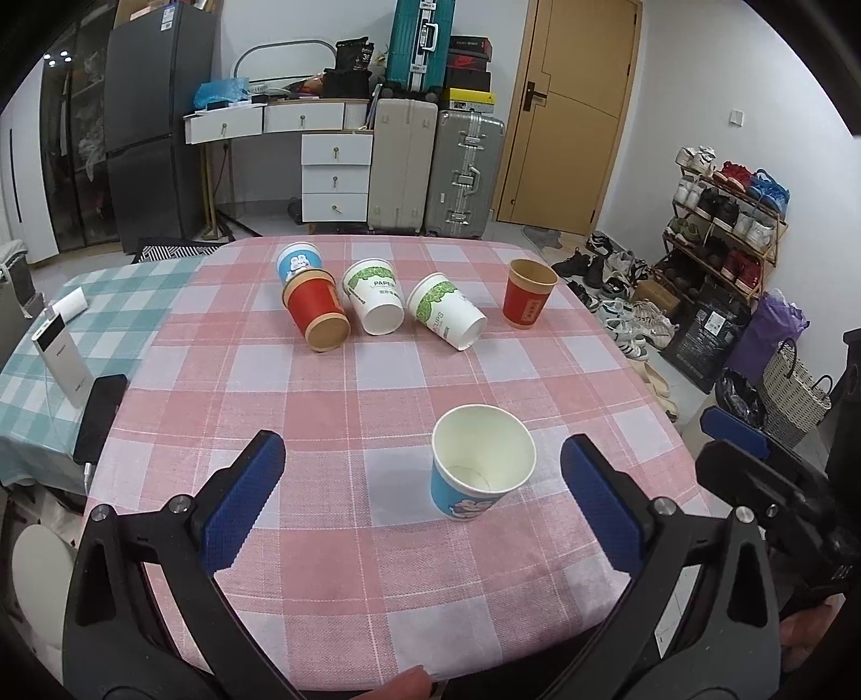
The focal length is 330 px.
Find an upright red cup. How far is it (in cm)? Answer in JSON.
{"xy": [528, 294], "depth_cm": 42.8}
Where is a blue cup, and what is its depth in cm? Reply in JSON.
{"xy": [479, 469], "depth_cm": 28.3}
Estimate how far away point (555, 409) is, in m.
0.36
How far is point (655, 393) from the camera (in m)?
0.97
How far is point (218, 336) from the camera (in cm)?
37.5
